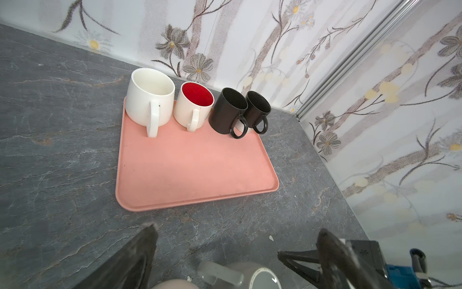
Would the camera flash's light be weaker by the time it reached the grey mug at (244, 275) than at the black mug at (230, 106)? no
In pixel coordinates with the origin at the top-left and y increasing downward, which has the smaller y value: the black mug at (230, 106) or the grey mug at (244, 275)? the black mug
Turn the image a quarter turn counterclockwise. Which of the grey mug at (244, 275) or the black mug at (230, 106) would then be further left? the black mug
